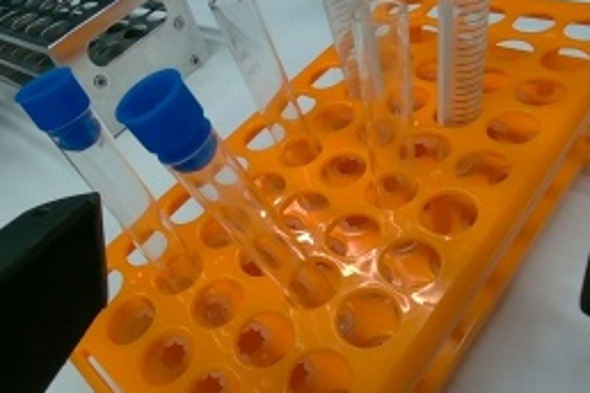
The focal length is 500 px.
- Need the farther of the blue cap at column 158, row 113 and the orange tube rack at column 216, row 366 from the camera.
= orange tube rack
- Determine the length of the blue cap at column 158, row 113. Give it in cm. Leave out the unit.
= 2.3
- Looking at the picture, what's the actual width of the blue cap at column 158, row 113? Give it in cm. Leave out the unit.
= 1.5
